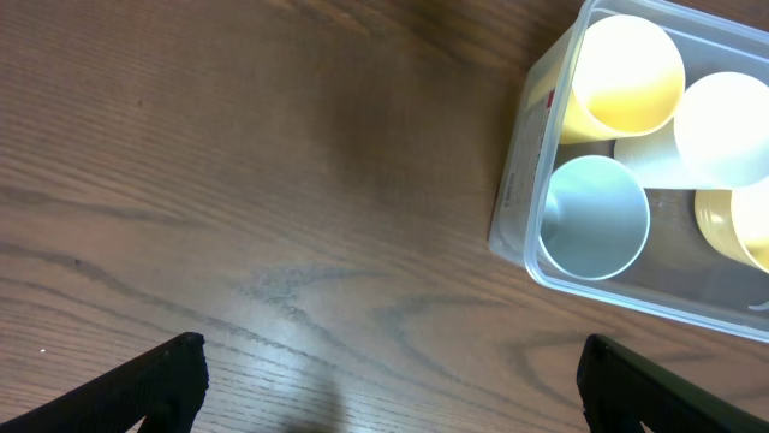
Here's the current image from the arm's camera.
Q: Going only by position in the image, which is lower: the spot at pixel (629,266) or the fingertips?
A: The fingertips
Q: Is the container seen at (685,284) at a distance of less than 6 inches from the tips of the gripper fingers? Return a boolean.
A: False
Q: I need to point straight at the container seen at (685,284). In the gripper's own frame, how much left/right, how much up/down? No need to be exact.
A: Right by 26 centimeters and down by 13 centimeters
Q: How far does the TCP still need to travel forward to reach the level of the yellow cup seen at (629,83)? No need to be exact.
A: 21 centimeters
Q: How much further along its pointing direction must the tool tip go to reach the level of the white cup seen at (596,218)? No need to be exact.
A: 18 centimeters
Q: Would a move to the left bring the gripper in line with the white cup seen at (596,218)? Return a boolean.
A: False
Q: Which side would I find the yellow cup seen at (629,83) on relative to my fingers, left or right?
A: Right
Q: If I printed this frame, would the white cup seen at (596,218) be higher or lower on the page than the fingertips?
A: Higher
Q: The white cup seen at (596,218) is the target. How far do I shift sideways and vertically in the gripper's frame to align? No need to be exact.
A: Right by 15 centimeters and down by 5 centimeters
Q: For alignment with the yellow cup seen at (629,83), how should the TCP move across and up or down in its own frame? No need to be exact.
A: Right by 17 centimeters and up by 4 centimeters
